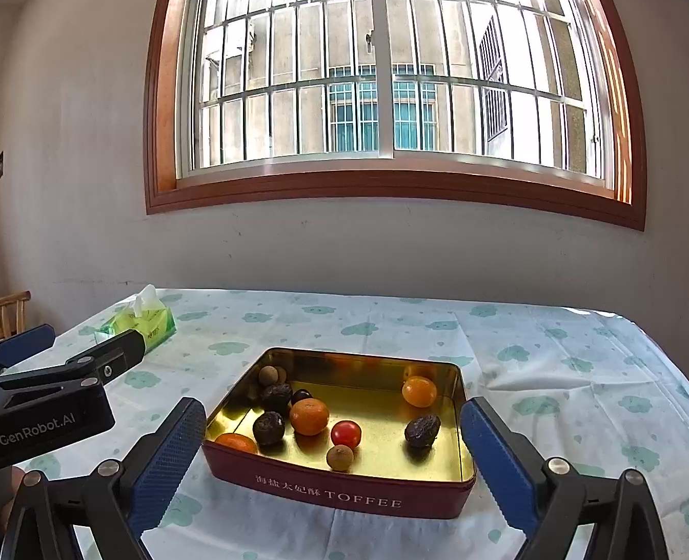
Is the distance from the camera to pixel column 274, row 199 greater than the distance to the tin at column 335, row 494? Reply YES or NO.
YES
I'd like the distance from the camera to pixel column 144, row 212. Answer in centimetres.
89.9 centimetres
Is it the case that pixel column 396, row 139 lies farther from the camera than pixel column 318, row 418? Reply YES or NO.
YES
What is the depth value of pixel column 436, row 82, in centimetres?
82.5 centimetres
Please tell me the depth of pixel column 243, row 383 as seen from the camera. Answer in centimetres.
31.7 centimetres
Pixel column 292, row 225 — depth, in centimetres?
81.7 centimetres
